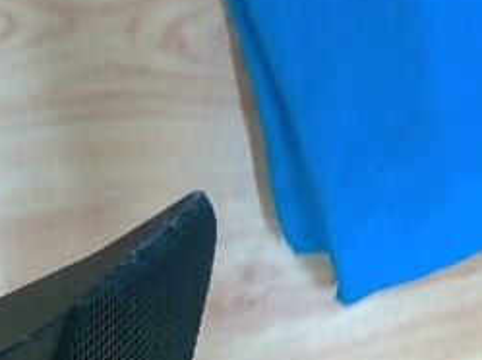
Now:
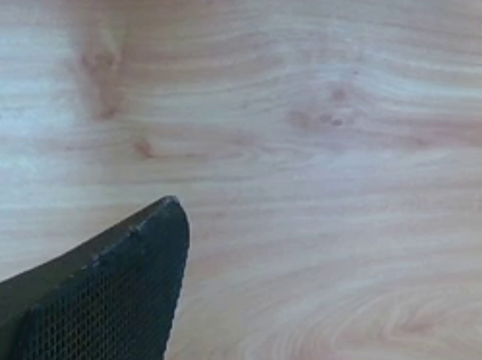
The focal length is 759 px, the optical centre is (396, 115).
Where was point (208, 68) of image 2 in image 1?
hidden
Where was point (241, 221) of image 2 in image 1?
out of view
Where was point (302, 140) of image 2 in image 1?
[218, 328]
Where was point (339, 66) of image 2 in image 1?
[243, 245]
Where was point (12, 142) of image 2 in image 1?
out of view
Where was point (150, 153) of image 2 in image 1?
out of view
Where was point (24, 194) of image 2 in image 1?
out of view
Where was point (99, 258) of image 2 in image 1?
on the gripper
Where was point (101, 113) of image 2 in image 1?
out of view
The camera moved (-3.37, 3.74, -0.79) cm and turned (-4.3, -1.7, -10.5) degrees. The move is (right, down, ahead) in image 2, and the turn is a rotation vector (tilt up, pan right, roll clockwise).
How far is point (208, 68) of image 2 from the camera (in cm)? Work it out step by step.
Match in image 1: hidden, so can't triangulate
Depth by eye ≈ 28.5 cm
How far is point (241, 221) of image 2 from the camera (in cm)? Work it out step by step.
Match in image 1: out of view, so can't triangulate
Depth by eye ≈ 30.5 cm
